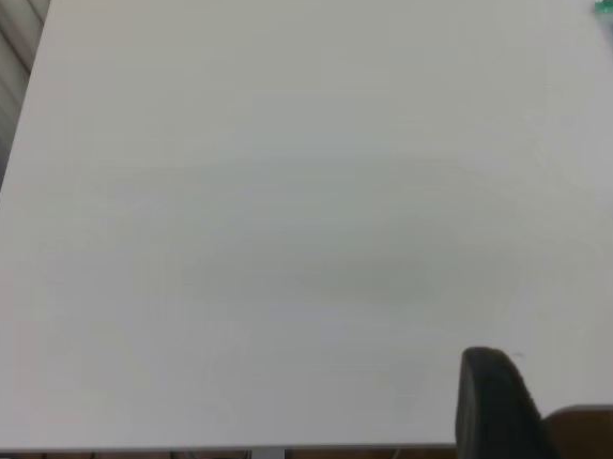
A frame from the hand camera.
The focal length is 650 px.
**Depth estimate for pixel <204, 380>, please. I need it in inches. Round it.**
19

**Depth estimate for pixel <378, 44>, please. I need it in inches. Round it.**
24

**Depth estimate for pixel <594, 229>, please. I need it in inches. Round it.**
20

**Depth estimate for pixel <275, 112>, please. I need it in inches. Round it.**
23

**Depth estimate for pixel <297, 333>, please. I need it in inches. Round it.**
19

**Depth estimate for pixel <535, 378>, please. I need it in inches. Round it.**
18

